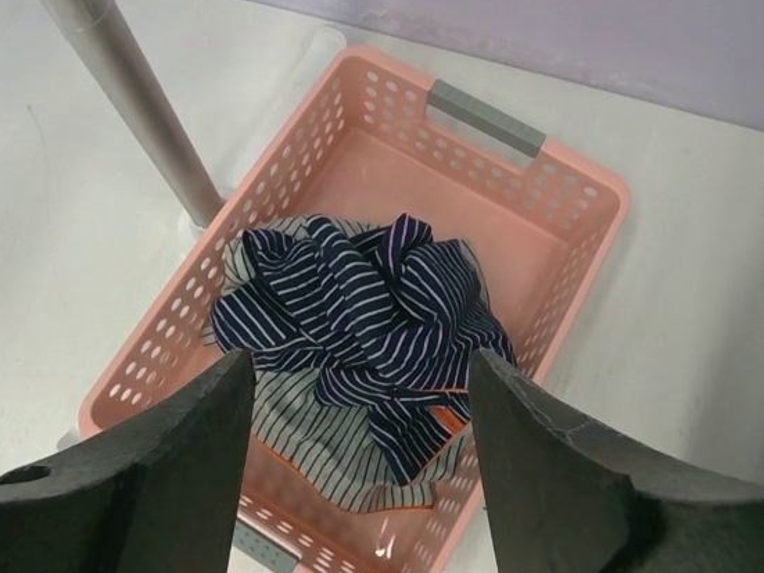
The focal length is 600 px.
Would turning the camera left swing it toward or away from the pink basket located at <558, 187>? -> away from
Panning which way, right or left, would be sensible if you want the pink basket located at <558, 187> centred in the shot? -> right
